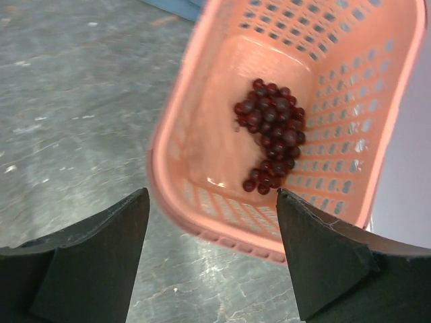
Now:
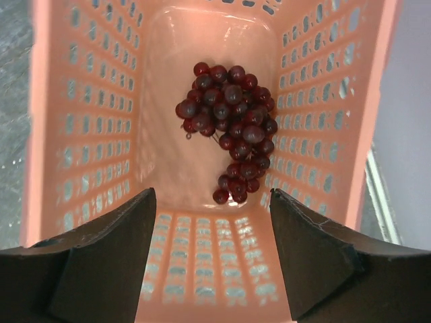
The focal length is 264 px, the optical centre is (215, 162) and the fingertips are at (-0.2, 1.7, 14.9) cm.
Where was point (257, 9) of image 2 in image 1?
[304, 54]
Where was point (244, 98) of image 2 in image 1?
[287, 110]
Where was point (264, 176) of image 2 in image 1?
[285, 177]
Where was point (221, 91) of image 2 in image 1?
[272, 101]
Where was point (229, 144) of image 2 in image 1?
[269, 142]
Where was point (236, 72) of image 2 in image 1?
[285, 91]
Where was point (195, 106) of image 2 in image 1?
[253, 106]
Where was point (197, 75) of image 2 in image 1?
[254, 86]
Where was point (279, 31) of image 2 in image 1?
[317, 73]
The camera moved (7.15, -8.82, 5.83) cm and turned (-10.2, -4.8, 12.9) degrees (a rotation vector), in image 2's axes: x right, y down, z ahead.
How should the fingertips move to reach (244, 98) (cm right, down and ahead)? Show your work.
Same point in image 1: (287, 110)
Lens distortion: small
Corrected for the turn = (287, 110) rotated by (10.2, 4.8, -12.9) degrees = (296, 38)
Parallax in y = 38 - 98 = -60 px
Pixels from centre = 38 - 162 = -124 px
Depth = (focal length * move down - pixels from centre * move ahead) / parallax = (264 * (-8.82) - (-124) * 5.83) / (-60) = (-2328.48 - (-722.92)) / (-60) = -1605.56 / (-60) = 26.8 cm
Right of the camera = (x - centre x) * depth / focal length = (244 - 215) * 26.8 / 264 = 2.9 cm
Down from the camera = (y - centre y) * depth / focal length = (98 - 162) * 26.8 / 264 = -6.5 cm
Offset = (right, down, depth) - fingertips = (2.9, -6.5, 26.8) - (-0.2, 1.7, 14.9) = (3.1, -8.2, 11.9) cm
If I closed now, would that point be between the fingertips? no
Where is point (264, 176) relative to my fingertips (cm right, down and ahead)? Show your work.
Same point in image 1: (285, 177)
Lens distortion: small
Corrected for the turn = (285, 177) rotated by (10.2, 4.8, -12.9) degrees = (306, 111)
Parallax in y = 111 - 176 = -65 px
Pixels from centre = 111 - 162 = -51 px
Depth = (focal length * move down - pixels from centre * move ahead) / parallax = (264 * (-8.82) - (-51) * 5.83) / (-65) = (-2328.48 - (-297.33)) / (-65) = -2031.15 / (-65) = 31.2 cm
Right of the camera = (x - centre x) * depth / focal length = (264 - 215) * 31.2 / 264 = 5.8 cm
Down from the camera = (y - centre y) * depth / focal length = (176 - 162) * 31.2 / 264 = 1.7 cm
Offset = (right, down, depth) - fingertips = (5.8, 1.7, 31.2) - (-0.2, 1.7, 14.9) = (6.0, 0.0, 16.3) cm
If I closed now, would that point be between the fingertips? no
